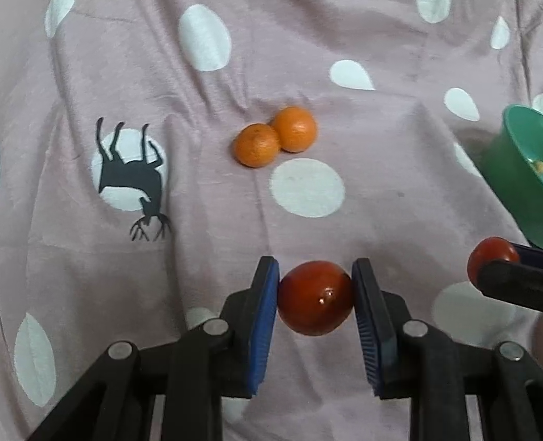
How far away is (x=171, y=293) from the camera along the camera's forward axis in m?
0.218

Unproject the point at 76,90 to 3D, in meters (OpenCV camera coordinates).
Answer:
(-0.171, -0.103, 0.221)

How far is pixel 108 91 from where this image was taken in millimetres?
237

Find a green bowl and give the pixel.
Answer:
(516,138)

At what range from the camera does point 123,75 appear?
24.3 cm

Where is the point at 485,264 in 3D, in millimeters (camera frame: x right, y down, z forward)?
(95, 23, 121)

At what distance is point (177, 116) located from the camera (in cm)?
26.8

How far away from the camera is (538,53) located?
1.227ft

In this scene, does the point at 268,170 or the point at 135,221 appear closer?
the point at 135,221

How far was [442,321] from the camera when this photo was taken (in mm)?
201

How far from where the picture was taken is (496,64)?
1.368 feet

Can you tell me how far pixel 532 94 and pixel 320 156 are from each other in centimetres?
45.1

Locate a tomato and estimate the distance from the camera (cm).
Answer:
[316,297], 10.8 cm

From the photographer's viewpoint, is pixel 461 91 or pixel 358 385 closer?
pixel 358 385

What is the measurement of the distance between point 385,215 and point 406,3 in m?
0.290

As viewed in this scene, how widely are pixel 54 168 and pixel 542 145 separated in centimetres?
57.9

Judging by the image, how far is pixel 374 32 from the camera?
13.54 inches

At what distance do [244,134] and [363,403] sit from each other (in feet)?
0.758

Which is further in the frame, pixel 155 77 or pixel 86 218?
pixel 155 77
